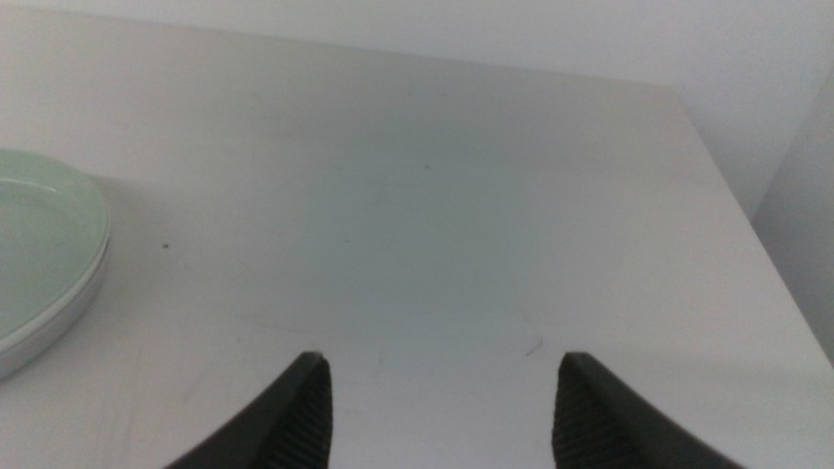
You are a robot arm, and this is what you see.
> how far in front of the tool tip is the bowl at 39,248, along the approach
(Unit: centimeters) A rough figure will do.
Still 19 centimeters.
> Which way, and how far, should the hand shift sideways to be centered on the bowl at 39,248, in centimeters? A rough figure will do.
21 centimeters to the left to line up with the bowl at 39,248.
